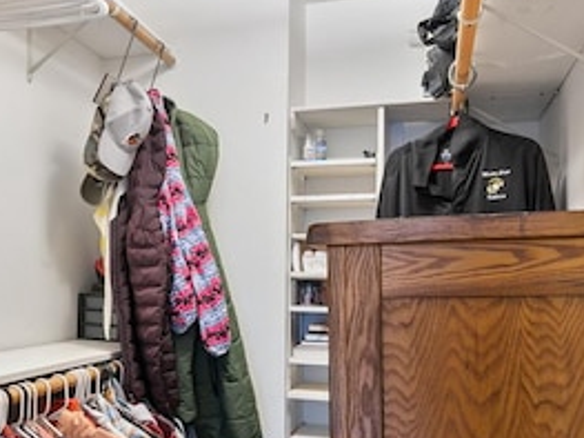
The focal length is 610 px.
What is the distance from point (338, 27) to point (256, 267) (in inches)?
44.2

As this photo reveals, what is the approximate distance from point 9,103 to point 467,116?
5.01ft

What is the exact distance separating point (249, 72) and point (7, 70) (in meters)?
0.91

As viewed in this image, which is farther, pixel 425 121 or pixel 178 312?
pixel 425 121

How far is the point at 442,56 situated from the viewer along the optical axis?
2.04m

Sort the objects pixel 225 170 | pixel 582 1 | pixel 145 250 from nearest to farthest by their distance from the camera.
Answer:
1. pixel 582 1
2. pixel 145 250
3. pixel 225 170

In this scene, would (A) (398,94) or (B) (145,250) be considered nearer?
(B) (145,250)

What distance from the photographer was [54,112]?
7.31 feet

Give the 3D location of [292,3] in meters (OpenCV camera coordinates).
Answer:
(-0.02, -0.81, 2.51)

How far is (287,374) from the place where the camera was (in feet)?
7.52

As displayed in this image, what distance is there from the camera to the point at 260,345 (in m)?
2.32

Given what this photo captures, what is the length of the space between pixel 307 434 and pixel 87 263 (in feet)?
3.70

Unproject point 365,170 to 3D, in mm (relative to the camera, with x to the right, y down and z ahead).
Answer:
(267, -175, 2500)

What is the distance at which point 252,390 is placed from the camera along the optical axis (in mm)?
2160

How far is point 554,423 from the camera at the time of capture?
0.79 m

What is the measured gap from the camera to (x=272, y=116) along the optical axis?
2428 mm

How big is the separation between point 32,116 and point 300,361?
133 cm

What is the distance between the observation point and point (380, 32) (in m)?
2.74

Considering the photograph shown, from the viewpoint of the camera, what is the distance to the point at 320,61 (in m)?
2.80

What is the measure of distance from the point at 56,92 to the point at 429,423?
195 centimetres

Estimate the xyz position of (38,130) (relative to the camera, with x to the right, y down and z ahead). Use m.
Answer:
(-0.91, -0.31, 2.13)

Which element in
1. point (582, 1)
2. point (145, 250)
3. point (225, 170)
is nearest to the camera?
point (582, 1)

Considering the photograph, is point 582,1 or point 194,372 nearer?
point 582,1
